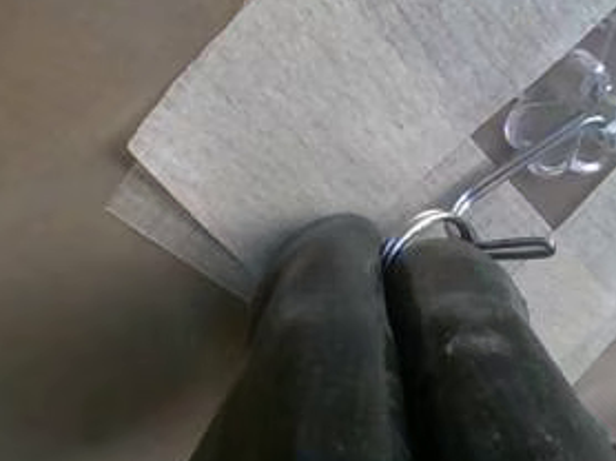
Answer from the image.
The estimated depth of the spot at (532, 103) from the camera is eleven centimetres.
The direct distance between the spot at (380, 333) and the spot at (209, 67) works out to three centimetres.
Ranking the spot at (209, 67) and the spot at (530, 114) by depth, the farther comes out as the spot at (530, 114).
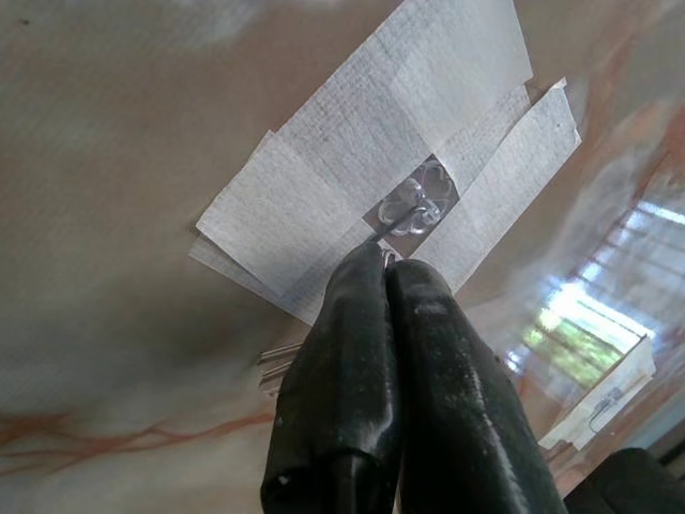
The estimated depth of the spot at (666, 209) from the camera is twenty centimetres.
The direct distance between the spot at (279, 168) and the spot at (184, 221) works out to two centimetres.
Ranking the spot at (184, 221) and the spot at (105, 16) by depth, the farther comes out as the spot at (184, 221).
